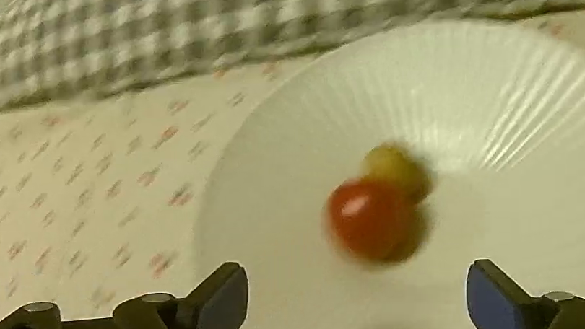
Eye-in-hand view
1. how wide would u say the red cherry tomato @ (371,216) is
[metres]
Close to 0.039 m.
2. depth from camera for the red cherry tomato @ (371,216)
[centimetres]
About 23.6 cm from the camera.
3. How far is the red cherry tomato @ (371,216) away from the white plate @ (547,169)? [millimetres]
~84 mm
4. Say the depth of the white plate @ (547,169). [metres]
0.238 m from the camera.
